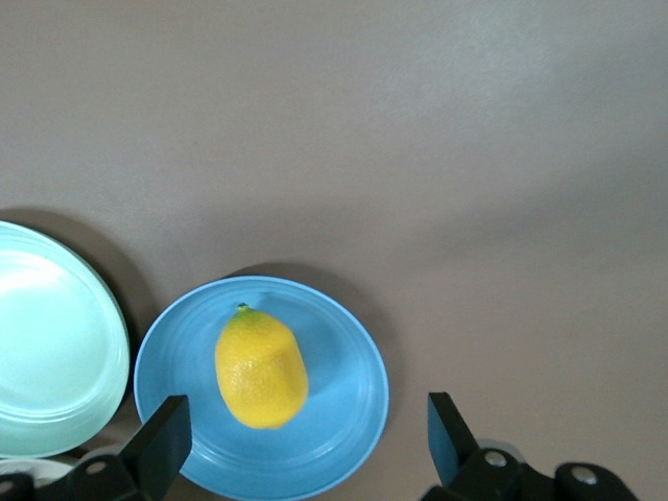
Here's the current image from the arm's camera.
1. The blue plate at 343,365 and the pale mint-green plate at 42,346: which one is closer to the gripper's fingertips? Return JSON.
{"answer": "blue plate"}
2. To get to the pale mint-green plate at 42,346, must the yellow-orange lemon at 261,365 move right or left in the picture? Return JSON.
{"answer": "left"}
